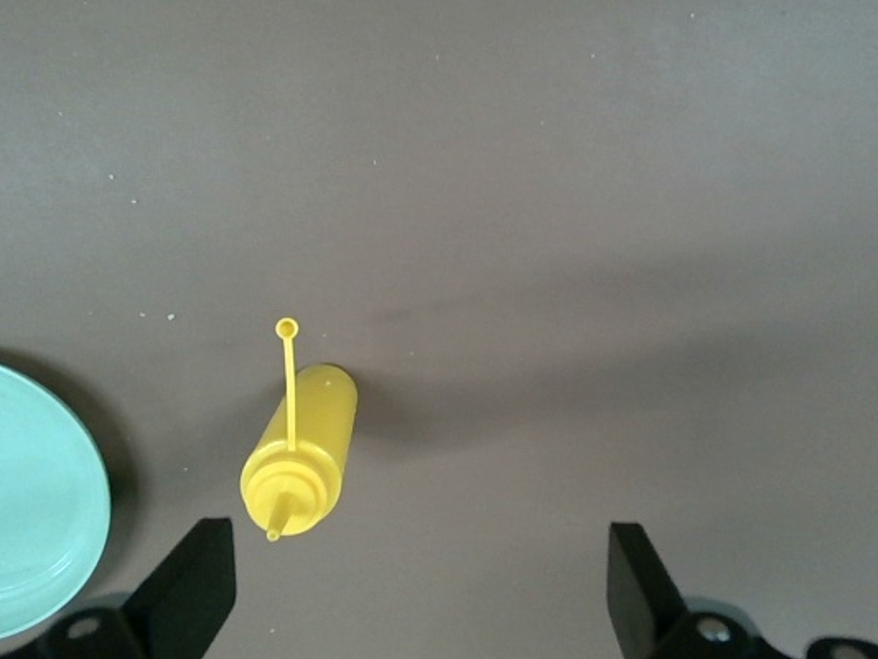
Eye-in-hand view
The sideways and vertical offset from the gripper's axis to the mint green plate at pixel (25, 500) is 28.5 cm left and 10.1 cm down.
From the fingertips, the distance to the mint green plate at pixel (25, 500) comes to 39.3 cm.
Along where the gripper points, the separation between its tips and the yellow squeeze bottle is 12.8 cm.
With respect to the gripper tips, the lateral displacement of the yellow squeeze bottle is 6.9 cm left.
